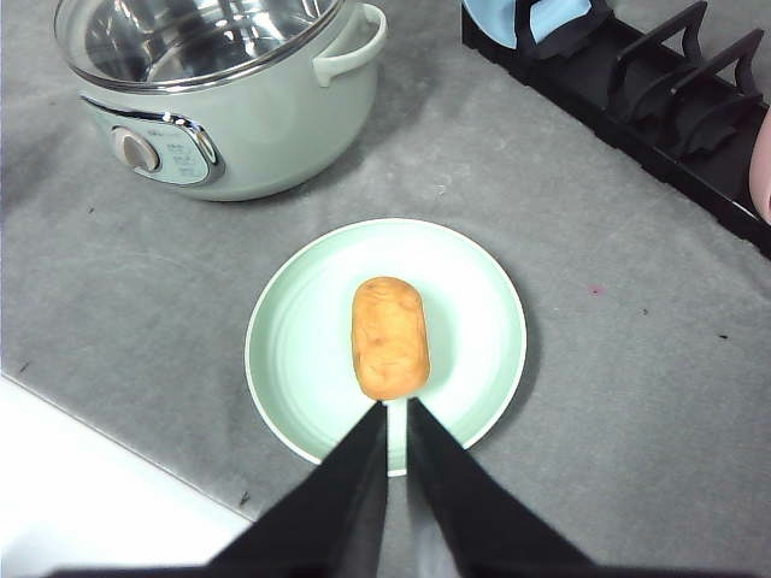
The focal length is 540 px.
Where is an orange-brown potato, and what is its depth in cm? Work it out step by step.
Pixel: (389, 342)
Endpoints: (383, 277), (394, 398)
Apparent size = sqrt((394 - 383)**2 + (398 - 277)**2) = 121 px
True size ~ 8.4 cm
Depth = focal length * true size / apparent size = 540 * 8.4 / 121 = 37.5 cm
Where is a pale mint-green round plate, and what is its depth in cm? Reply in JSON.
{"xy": [309, 397], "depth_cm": 38.7}
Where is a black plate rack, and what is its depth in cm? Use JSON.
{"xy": [633, 107], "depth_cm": 46.8}
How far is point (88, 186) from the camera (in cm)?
52.6
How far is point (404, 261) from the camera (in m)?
0.433
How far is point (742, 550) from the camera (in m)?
0.319
